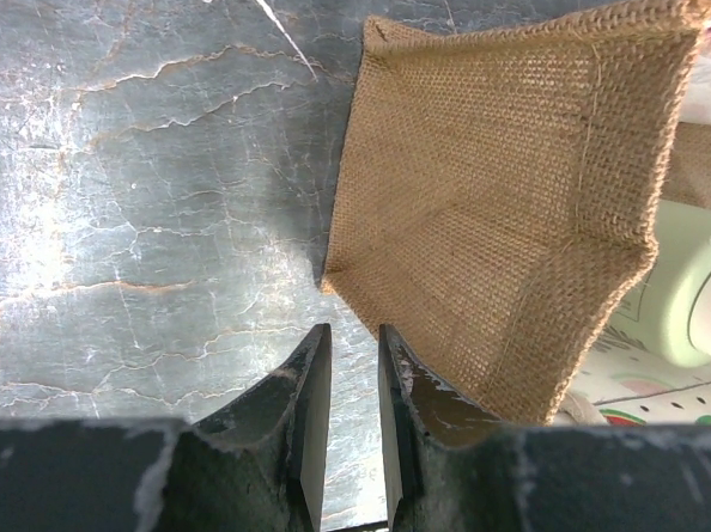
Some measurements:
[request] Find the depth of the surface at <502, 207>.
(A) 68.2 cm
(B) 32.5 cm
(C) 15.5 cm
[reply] (C) 15.5 cm
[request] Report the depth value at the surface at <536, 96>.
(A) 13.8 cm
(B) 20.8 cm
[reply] (A) 13.8 cm
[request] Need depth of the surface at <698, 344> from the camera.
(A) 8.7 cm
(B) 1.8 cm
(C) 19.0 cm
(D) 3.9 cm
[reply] (C) 19.0 cm
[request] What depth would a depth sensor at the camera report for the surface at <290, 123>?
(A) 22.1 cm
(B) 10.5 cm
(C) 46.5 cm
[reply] (A) 22.1 cm
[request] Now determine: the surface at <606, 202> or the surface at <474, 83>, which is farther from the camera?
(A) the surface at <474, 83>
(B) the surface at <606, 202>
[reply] (A) the surface at <474, 83>
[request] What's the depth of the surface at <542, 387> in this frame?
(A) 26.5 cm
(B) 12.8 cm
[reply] (B) 12.8 cm
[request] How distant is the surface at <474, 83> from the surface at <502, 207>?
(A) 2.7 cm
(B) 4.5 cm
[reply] (B) 4.5 cm
